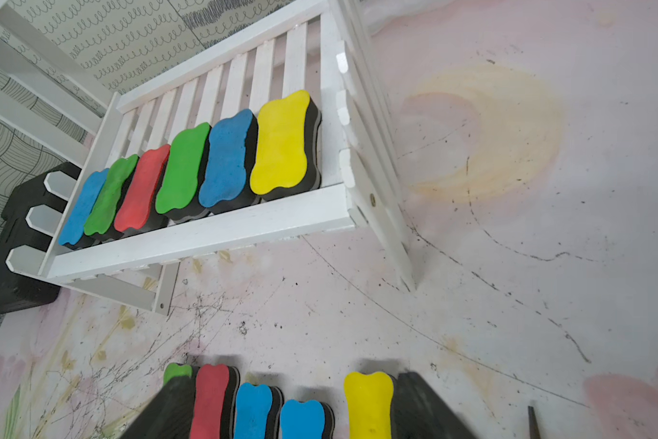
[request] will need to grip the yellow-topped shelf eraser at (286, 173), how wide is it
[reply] about 38 mm
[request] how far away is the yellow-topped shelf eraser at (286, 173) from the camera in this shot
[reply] about 185 mm
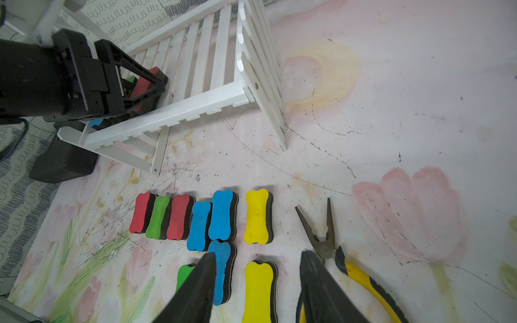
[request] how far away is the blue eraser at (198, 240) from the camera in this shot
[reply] about 280 mm
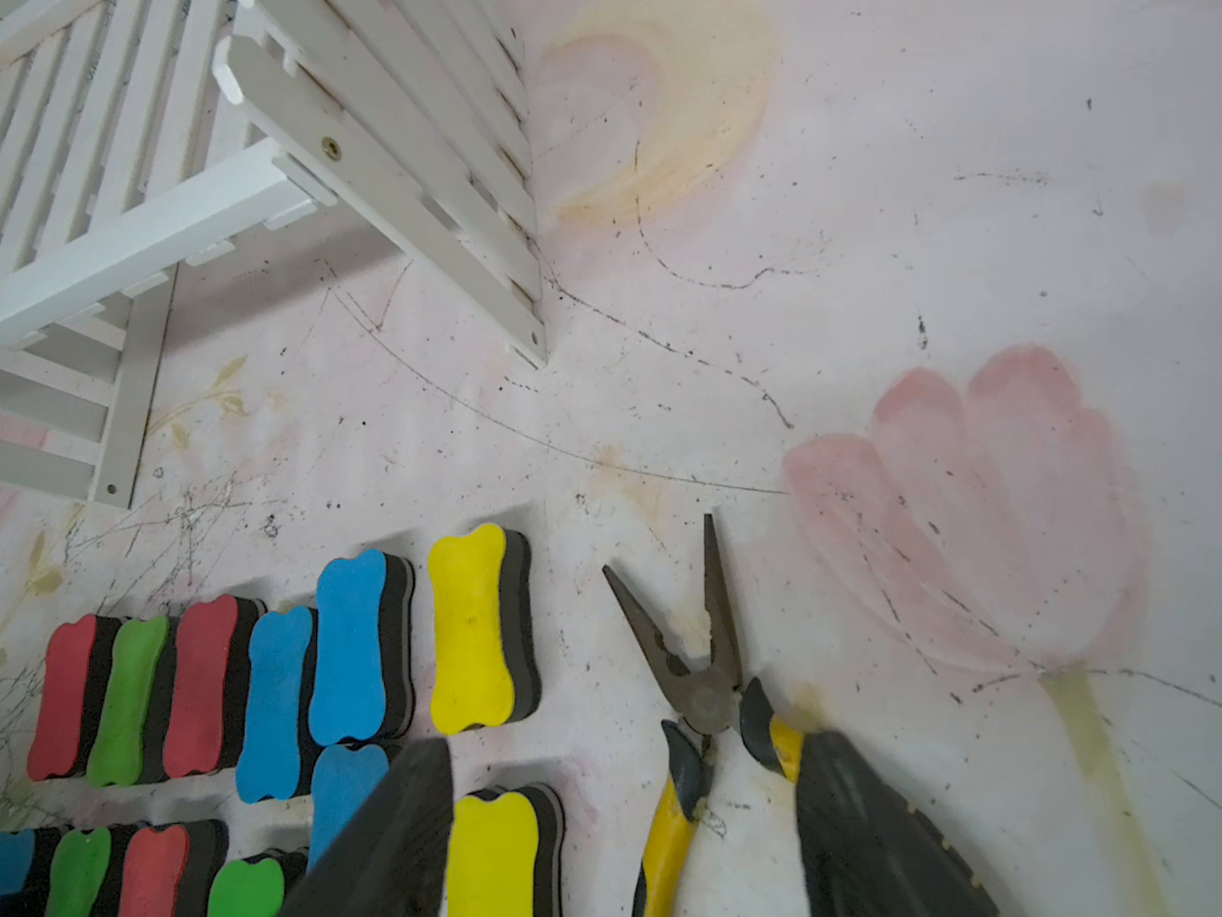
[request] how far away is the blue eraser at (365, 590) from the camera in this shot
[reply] about 282 mm
